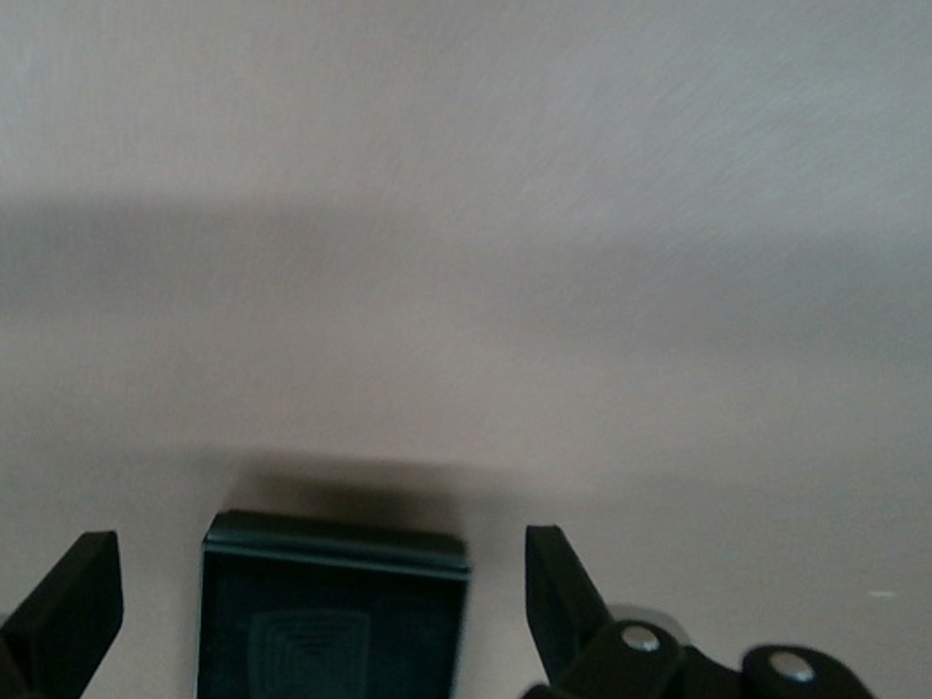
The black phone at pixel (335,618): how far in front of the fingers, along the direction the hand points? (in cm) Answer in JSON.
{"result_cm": 1.4}
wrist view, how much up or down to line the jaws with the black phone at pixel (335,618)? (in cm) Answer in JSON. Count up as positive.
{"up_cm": -2.8}
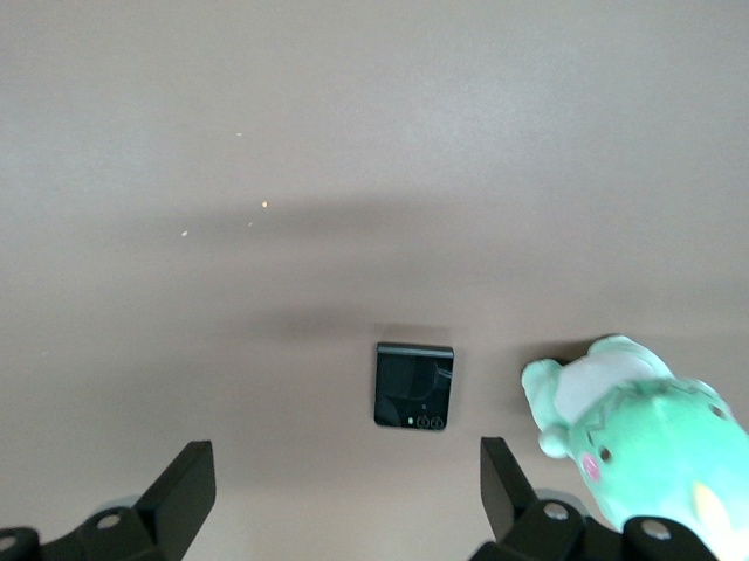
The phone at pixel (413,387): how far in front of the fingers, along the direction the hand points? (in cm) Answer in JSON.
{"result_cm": 25.5}
